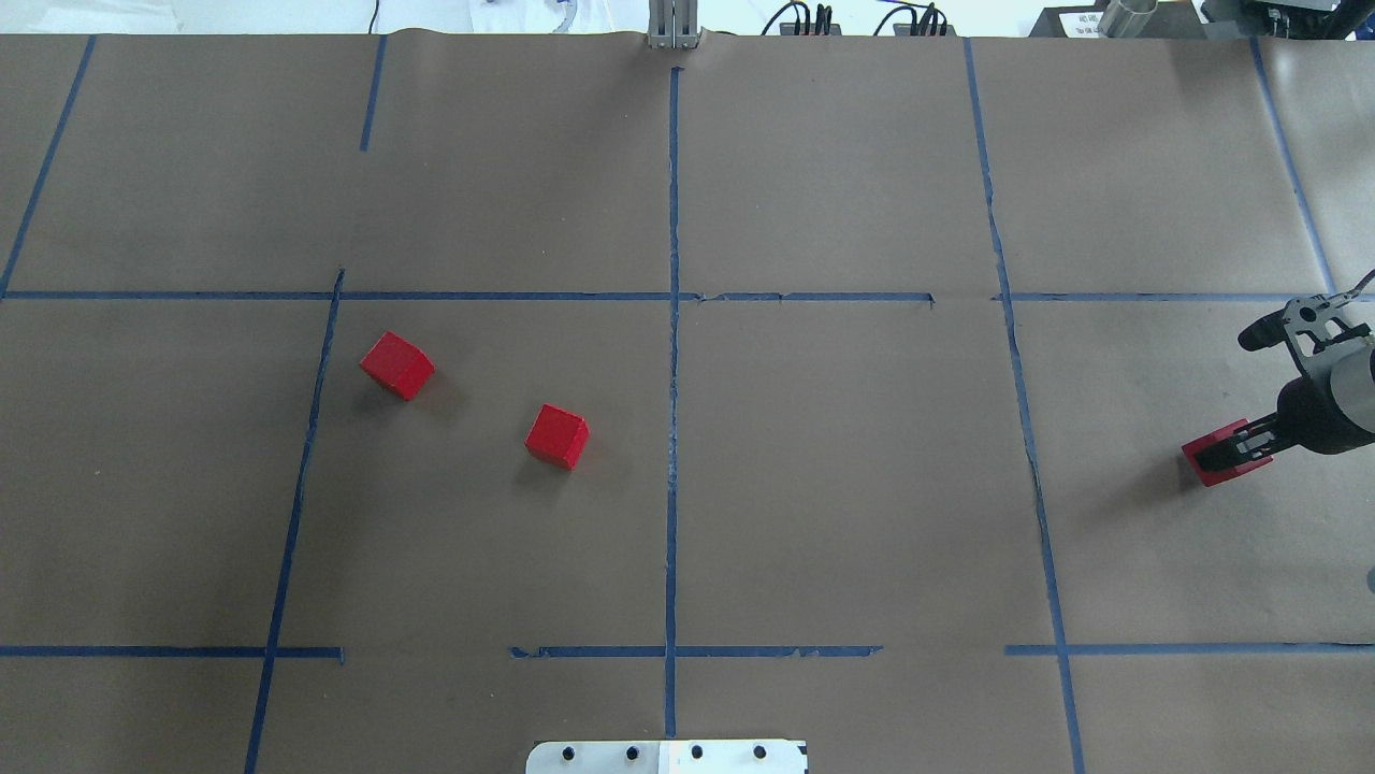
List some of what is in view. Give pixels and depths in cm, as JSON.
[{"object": "aluminium frame post", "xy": [672, 25], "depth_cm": 99.1}]
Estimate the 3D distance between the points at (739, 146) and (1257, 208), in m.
0.66
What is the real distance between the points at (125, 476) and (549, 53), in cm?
72.6
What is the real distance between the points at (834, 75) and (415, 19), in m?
0.68
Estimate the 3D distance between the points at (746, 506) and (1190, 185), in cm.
72.0
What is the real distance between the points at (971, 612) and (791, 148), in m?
0.60
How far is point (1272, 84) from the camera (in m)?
1.02
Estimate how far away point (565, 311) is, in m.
0.89
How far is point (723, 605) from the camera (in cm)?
77.4
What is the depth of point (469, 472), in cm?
82.2
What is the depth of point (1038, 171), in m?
0.97
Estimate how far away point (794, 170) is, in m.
0.96
